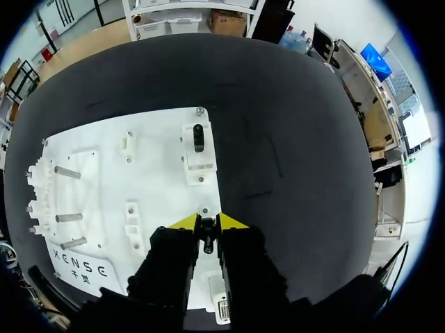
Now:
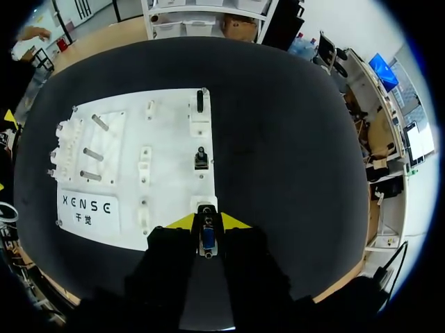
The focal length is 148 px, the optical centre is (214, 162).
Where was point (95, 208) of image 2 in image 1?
[89, 269]
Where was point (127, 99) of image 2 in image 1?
[99, 130]
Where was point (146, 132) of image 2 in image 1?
[127, 180]
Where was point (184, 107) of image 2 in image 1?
[174, 140]
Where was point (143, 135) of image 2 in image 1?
[124, 186]
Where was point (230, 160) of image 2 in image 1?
[243, 210]
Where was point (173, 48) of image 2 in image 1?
[155, 52]
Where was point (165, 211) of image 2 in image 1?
hidden
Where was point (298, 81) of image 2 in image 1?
[308, 86]
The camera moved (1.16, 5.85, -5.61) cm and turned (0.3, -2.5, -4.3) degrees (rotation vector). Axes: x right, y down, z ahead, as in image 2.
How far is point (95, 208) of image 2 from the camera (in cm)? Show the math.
In image 1: (89, 269)
Lens distortion: too large to triangulate
Depth ≈ 15.8 cm
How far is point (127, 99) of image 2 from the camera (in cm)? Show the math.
In image 1: (99, 130)
Lens distortion: too large to triangulate
Depth ≈ 20.9 cm
